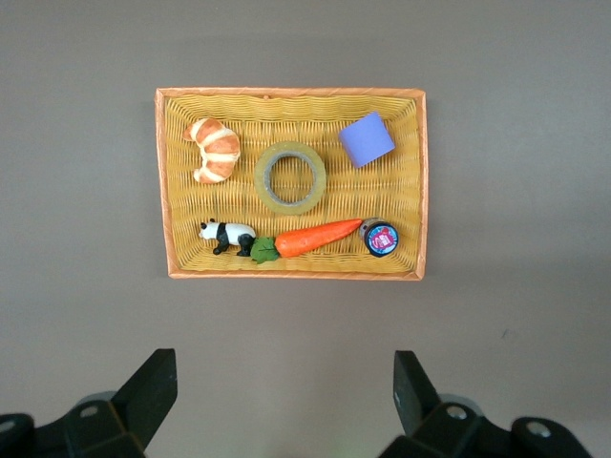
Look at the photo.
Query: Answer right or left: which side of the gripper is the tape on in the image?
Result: Left
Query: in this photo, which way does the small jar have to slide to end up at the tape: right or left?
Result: Left
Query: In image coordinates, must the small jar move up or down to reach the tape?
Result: Up
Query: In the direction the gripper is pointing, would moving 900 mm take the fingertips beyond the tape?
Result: Yes
